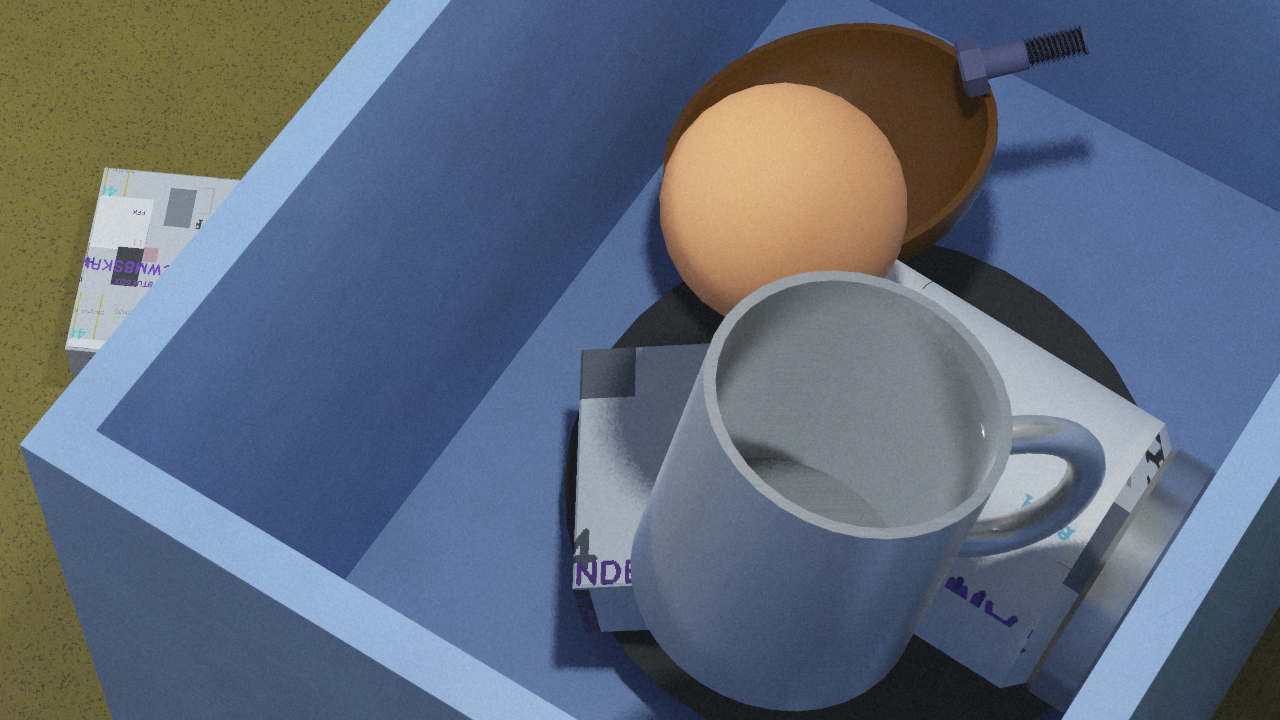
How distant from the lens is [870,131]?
873 mm

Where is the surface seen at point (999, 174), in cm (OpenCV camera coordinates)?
(11.9, -6.2, 109.5)

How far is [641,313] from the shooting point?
3.503 ft

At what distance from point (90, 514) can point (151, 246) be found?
0.833 feet

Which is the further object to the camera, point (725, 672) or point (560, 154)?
point (560, 154)

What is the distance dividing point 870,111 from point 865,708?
195mm

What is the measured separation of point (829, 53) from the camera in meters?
1.05

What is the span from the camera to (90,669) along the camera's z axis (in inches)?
39.69

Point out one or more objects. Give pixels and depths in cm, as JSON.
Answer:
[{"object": "ball", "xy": [780, 193], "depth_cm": 85.5}]

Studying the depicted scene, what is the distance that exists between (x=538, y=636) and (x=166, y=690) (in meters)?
0.16

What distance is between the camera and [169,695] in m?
0.89

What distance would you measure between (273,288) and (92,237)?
21.4cm

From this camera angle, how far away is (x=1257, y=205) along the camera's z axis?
108.9cm

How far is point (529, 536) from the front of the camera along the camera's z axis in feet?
3.37

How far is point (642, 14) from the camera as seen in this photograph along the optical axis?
1.00m

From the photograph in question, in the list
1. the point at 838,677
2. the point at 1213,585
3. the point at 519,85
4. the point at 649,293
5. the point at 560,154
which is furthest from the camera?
the point at 649,293

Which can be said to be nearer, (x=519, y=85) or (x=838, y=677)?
(x=838, y=677)

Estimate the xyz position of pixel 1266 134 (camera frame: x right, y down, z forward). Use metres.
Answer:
(0.201, -0.072, 1.059)
